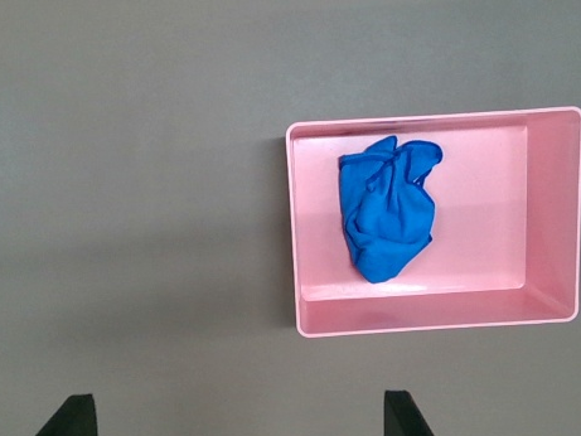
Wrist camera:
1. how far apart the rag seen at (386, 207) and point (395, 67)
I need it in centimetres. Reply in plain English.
Best guess: 17.5 centimetres.
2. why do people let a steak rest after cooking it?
so it keeps more of its juices
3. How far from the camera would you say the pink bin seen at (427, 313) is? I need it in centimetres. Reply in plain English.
I'd say 60.1 centimetres.
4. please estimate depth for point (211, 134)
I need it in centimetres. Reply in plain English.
About 61.8 centimetres.
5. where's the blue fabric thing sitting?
inside the pink bin
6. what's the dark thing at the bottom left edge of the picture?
it looks like the tip of one of the gripper's black fingers.
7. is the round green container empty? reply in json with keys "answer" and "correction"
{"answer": "no, it has something in it", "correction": "the container is rectangular and pink, not round and green"}
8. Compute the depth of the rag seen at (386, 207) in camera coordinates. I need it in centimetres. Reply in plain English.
60.9 centimetres from the camera.
